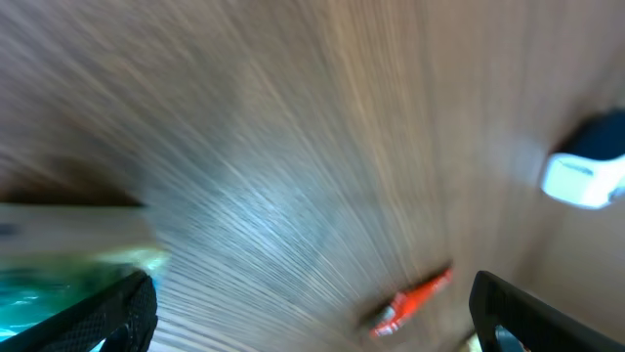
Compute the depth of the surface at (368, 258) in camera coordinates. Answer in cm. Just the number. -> 23.1
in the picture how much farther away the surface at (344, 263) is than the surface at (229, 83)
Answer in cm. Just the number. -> 10.5
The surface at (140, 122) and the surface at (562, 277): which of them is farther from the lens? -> surface at (562, 277)
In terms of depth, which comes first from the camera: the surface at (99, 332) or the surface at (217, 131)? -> surface at (99, 332)
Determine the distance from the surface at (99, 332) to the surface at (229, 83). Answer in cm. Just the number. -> 7.9
